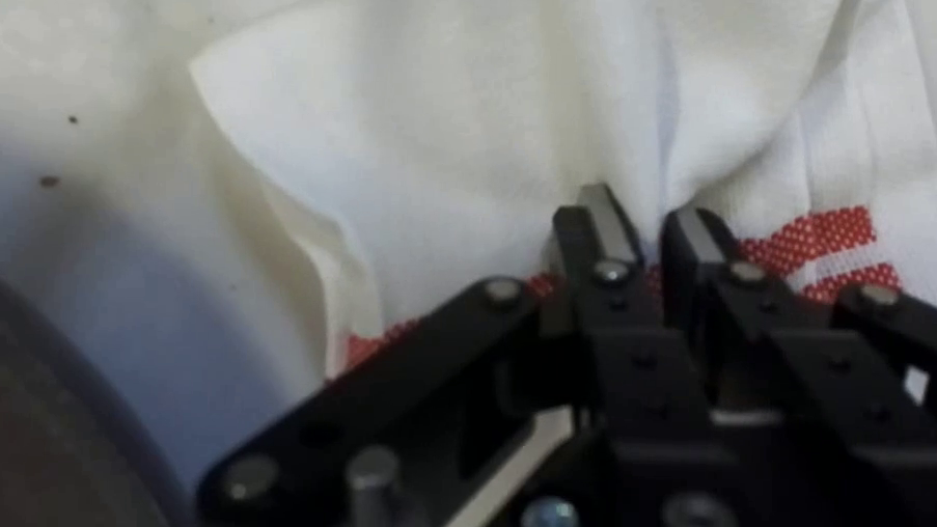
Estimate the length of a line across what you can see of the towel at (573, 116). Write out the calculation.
Actual size ≈ 15.2 cm
Endpoints: (221, 131), (925, 103)
Apparent size = √((925 - 221)² + (131 - 103)²) = 705 px
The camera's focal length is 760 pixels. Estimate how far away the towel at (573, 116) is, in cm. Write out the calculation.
Depth = focal length · actual size / apparent size = 760 · 15.2 / 705 = 16.4 cm
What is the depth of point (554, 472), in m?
0.089
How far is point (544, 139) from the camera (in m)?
0.166
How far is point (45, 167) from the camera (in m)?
0.179
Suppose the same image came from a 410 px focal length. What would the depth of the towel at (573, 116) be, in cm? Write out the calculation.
Depth = focal length · actual size / apparent size = 410 · 15.2 / 705 = 8.8 cm
